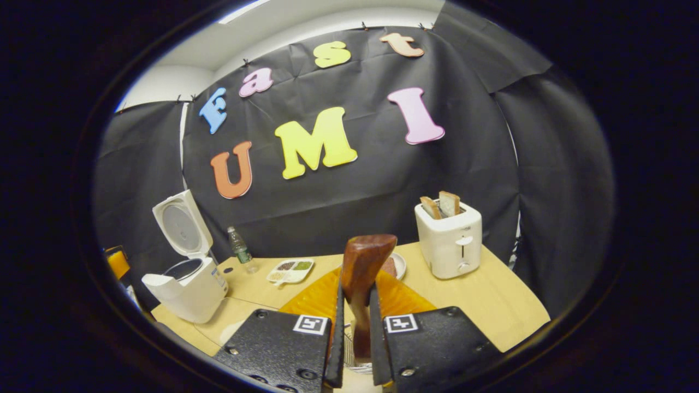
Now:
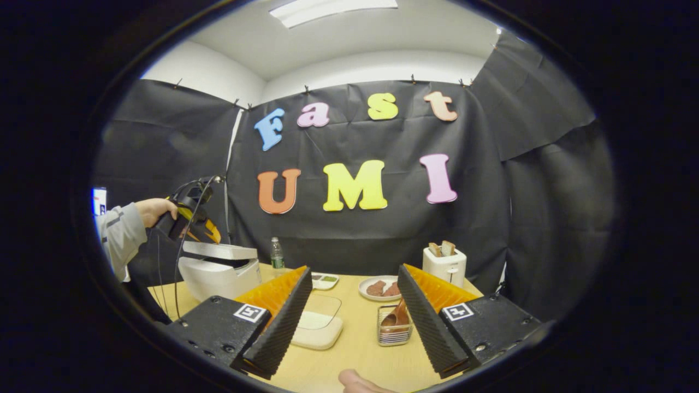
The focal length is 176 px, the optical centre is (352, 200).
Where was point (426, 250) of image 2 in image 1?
[418, 208]
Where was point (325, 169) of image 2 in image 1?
[277, 132]
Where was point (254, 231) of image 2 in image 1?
[222, 223]
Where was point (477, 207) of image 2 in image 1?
[472, 146]
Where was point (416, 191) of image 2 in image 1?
[391, 132]
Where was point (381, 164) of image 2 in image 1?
[340, 110]
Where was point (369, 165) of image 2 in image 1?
[327, 114]
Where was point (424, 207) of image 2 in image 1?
[405, 150]
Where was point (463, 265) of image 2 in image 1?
[478, 228]
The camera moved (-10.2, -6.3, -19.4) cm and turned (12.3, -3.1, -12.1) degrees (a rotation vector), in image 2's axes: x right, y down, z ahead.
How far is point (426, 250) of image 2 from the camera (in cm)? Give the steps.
In image 1: (418, 208)
Lens distortion: too large to triangulate
Depth: about 63.7 cm
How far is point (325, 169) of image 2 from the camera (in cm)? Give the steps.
In image 1: (277, 132)
Lens distortion: too large to triangulate
Depth: about 103.7 cm
